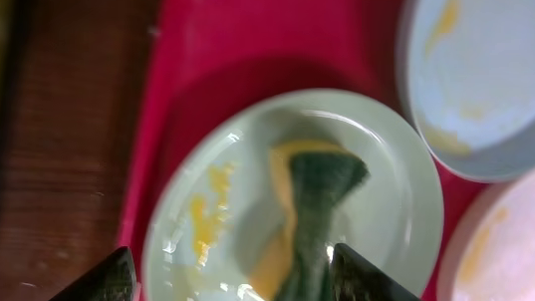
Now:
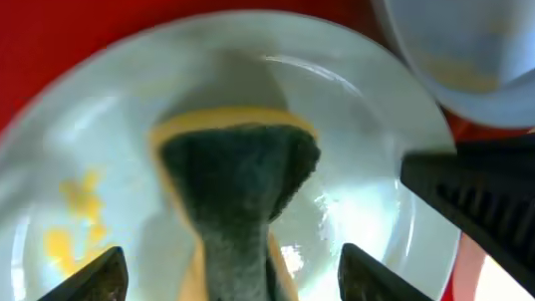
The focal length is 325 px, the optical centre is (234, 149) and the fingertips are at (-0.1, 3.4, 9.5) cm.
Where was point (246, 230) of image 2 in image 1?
[327, 210]
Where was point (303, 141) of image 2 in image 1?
[359, 164]
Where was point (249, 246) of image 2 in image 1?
[327, 220]
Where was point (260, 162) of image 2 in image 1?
[340, 172]
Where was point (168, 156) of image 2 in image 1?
[293, 163]
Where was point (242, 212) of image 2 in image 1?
[328, 198]
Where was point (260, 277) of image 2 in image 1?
[328, 241]
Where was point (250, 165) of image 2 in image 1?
[336, 173]
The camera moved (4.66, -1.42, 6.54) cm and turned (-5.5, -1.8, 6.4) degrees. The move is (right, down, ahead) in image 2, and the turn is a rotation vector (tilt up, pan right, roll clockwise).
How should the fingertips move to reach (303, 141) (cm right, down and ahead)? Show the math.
In image 1: (359, 164)
Lens distortion: small
Without the rotation = (359, 164) rotated by (5.5, 1.8, -6.4) degrees = (370, 118)
Disparity in x = 370 − 303 = 67 px
Pixels from centre = 370 − 234 = 136 px
Depth = (focal length × move right − pixels from centre × move ahead) ÷ disparity = (325 × 4.66 − 136 × 6.54) ÷ 67 = (1514.5 − 889.44) ÷ 67 = 625.06 ÷ 67 = 9.3 cm
Right of the camera = (x − centre x) × depth ÷ focal length = (303 − 234) × 9.3 ÷ 325 = 2.0 cm
Down from the camera = (y − centre y) × depth ÷ focal length = (141 − 149) × 9.3 ÷ 325 = -0.2 cm
From the fingertips = (right, down, depth) − fingertips = (2.0, -0.2, 9.3) − (-0.1, 3.4, 9.5) = (2.1, -3.6, -0.2) cm
Is that point where the fingertips would close? no
